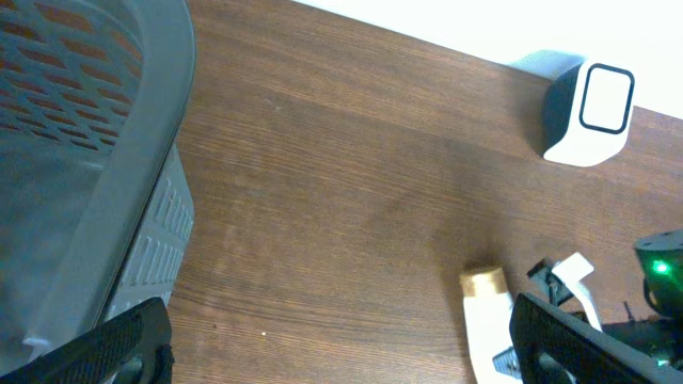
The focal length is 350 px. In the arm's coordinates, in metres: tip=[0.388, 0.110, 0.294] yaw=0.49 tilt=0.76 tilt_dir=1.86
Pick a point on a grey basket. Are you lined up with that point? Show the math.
Grey basket: pixel (98, 53)
Spot straight below the gripper: (289, 299)
Offset right in the picture ~ -0.130 m
Offset up in the picture ~ 0.142 m
Picture right, in the arm's axes = (cos(yaw), sin(yaw)) = (cos(0.49), sin(0.49)) = (0.882, 0.471)
Picture up, in the arm's axes = (-sin(yaw), cos(yaw)) = (-0.471, 0.882)
Move = offset right * picture right + offset up * picture up = -0.130 * (0.882, 0.471) + 0.142 * (-0.471, 0.882) = (-0.182, 0.064) m
Goal = tip + move = (0.388, 0.110) + (-0.182, 0.064) = (0.206, 0.174) m
Distance to move = sqrt((-0.182)**2 + 0.064**2) = 0.193 m
Lined up (within 0.02 m)? 0.193 >= 0.02, so no
